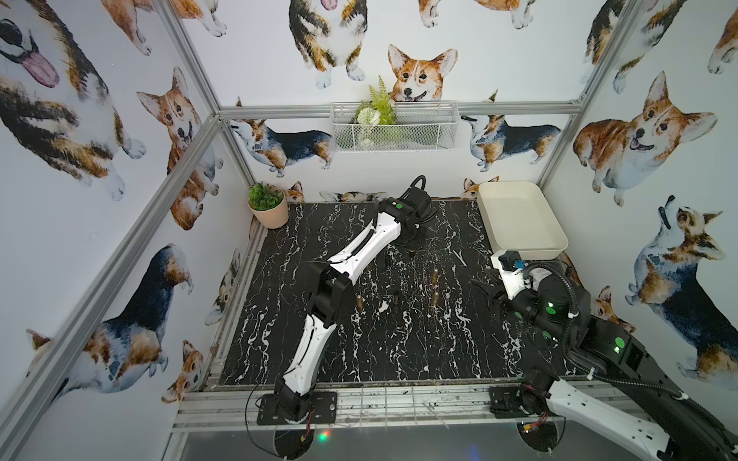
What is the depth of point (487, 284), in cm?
59.0
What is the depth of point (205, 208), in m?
0.864
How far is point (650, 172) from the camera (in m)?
0.741
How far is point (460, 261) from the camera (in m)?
1.050
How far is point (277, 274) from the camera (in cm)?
101.8
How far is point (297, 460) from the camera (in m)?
0.688
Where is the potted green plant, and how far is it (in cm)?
(268, 202), 105.5 cm
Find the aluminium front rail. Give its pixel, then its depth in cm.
(459, 407), 75.7 cm
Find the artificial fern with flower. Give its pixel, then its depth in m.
(378, 111), 0.833 m
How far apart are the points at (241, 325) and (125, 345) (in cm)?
32.0
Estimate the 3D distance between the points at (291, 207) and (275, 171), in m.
0.167
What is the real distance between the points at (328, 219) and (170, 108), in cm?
60.7
